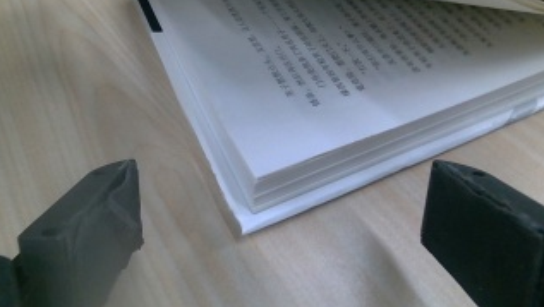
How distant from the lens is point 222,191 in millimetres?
129

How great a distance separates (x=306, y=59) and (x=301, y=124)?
0.028 m

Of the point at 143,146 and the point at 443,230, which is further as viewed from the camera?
the point at 143,146

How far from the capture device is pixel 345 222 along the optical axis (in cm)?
12.5

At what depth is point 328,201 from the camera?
0.424 feet

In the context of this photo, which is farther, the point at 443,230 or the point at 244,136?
the point at 244,136

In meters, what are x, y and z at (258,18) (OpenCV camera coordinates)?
(-0.006, -0.056, 0.155)

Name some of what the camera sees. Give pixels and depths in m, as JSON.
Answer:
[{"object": "printed page", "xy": [332, 64], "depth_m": 0.140}]

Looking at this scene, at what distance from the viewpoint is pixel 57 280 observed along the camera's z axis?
0.061 meters

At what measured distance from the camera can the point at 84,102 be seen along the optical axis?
0.148 m

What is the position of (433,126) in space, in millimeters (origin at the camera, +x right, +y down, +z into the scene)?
(58, -10, 139)

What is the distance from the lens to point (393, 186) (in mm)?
134

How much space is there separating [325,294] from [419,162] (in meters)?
0.061

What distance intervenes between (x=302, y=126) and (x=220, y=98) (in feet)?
0.099

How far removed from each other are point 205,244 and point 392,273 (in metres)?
0.059

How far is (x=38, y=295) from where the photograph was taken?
62mm

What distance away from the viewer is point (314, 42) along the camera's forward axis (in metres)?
0.149

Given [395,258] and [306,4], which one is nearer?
[395,258]
